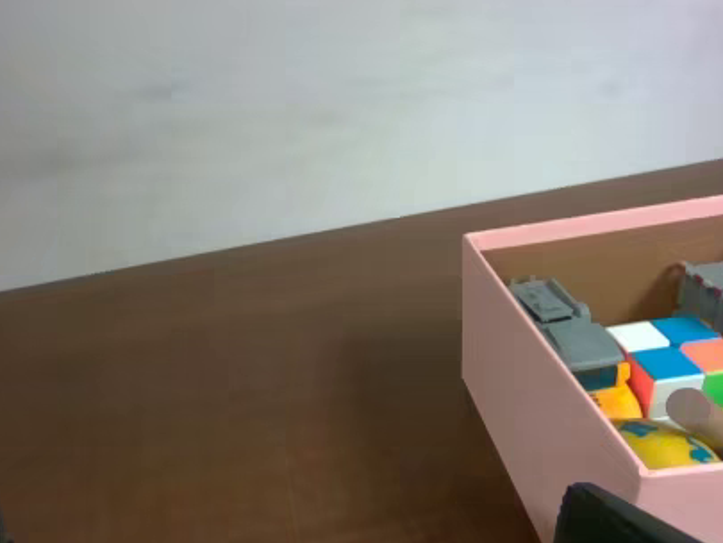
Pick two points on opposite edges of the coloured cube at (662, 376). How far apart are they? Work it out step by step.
Physical span ≈ 3.2 cm
Edge pixels: (633, 392), (692, 362)
Apparent span = √((692 − 633)² + (392 − 362)²) = 66 px
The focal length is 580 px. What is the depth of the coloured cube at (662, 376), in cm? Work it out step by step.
Depth = focal length × physical span ÷ apparent span = 580 × 3.2 ÷ 66 = 28.1 cm
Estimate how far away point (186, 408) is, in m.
0.403
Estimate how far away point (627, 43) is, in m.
0.567
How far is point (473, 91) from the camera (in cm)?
57.6
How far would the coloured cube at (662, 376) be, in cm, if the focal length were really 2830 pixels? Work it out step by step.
Depth = focal length × physical span ÷ apparent span = 2830 × 3.2 ÷ 66 = 137.2 cm
